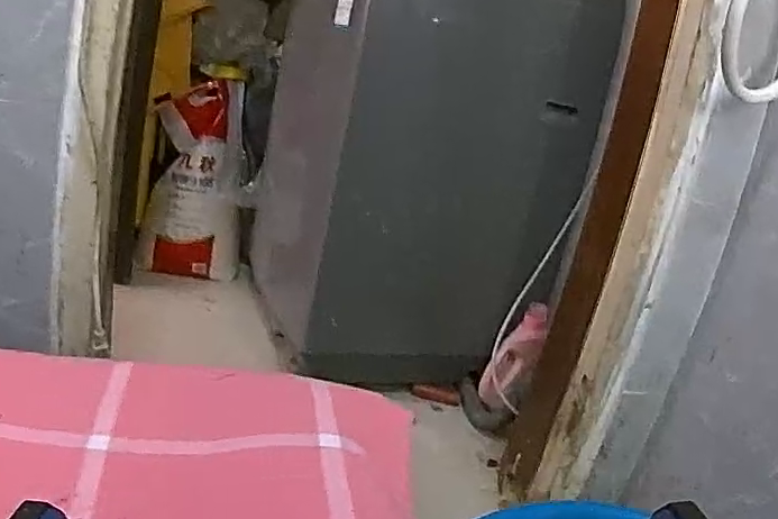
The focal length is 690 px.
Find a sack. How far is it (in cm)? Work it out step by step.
Pixel: (193, 207)
Edge pixels: (187, 276), (194, 88)
Size in the image = sqrt((194 - 187)**2 + (276 - 88)**2) = 188 px
Physical size ~ 44.8 cm
Distance = focal length * physical size / size in the image = 690 * 44.8 / 188 = 164.4 cm
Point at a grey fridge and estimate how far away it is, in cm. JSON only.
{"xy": [449, 64], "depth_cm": 105.3}
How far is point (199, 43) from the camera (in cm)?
153.2
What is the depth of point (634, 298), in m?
0.89
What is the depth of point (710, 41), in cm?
73.7
